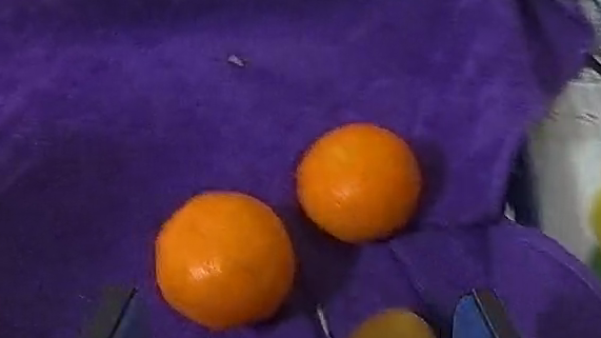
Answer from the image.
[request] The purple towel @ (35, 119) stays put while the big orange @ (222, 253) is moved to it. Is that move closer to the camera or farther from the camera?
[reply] Farther
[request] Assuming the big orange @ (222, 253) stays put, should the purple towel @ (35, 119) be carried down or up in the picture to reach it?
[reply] Down
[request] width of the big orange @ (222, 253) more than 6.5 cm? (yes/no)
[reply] No
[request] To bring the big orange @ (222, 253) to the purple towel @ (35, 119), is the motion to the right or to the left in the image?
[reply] Left
